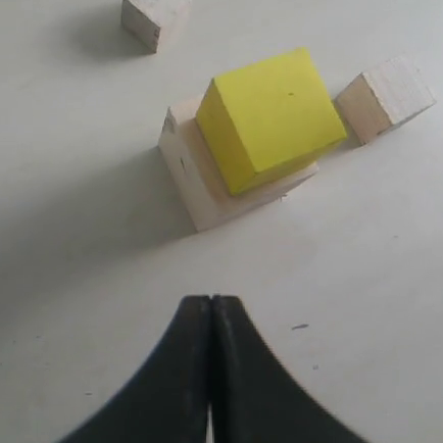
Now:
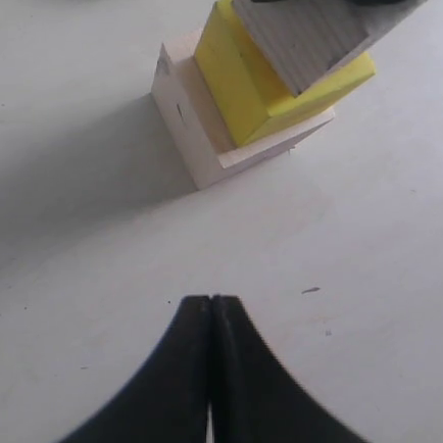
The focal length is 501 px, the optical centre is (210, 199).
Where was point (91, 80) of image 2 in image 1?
[106, 134]
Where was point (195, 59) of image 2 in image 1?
[196, 121]
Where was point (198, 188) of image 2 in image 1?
[198, 231]
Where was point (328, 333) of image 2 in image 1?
[315, 367]
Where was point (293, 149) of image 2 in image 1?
[284, 197]
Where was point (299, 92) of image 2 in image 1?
[282, 153]
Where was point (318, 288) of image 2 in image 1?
[307, 325]
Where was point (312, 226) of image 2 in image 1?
[302, 267]
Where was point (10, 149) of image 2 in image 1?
[33, 194]
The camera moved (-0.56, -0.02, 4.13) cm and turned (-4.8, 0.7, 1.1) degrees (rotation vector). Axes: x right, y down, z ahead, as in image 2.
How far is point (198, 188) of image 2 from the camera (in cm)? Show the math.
Match in image 1: (198, 231)
Lens distortion: small
Without the rotation = (198, 231) rotated by (4.8, -0.7, -1.1) degrees = (192, 189)
Disparity in x = 192 - 198 = -6 px, too small to triangulate
Depth ~ 35.7 cm
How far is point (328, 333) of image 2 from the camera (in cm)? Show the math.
Match in image 1: (315, 367)
Lens distortion: small
Without the rotation = (315, 367) rotated by (4.8, -0.7, -1.1) degrees = (309, 319)
Disparity in x = 309 - 328 = -19 px
Pixels from centre = 309 - 210 = 99 px
Depth = (focal length * move right - pixels from centre * move ahead) / disparity = (501 * (-0.56) - 99 * 4.13) / (-19) = (-280.56 - 408.87) / (-19) = -689.43 / (-19) = 36.3 cm
